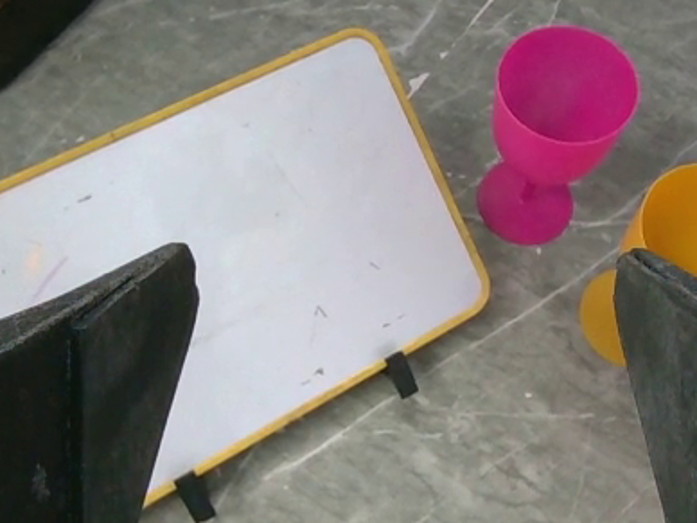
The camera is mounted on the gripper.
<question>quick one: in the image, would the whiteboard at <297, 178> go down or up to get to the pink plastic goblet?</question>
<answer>Up</answer>
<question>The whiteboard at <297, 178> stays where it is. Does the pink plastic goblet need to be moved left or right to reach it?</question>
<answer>Left</answer>
